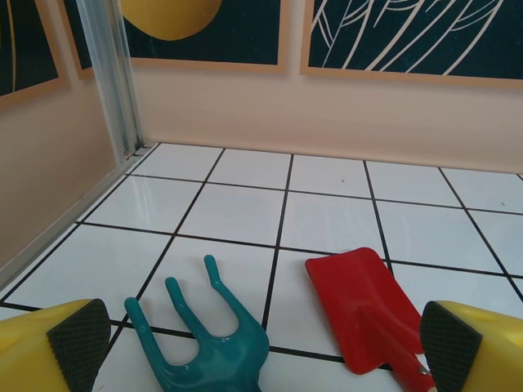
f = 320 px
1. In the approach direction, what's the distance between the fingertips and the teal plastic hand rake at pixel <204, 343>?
Estimated 7.7 centimeters.
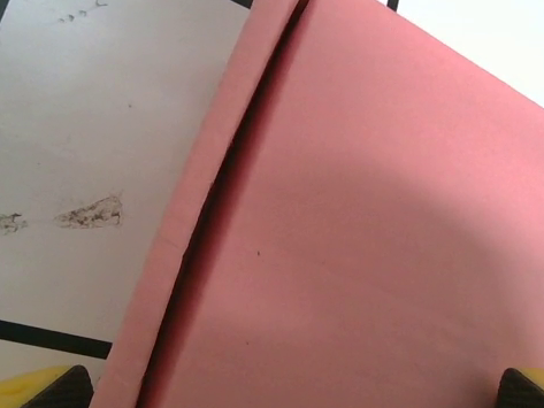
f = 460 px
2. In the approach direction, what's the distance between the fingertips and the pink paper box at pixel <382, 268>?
Estimated 0.7 centimeters.
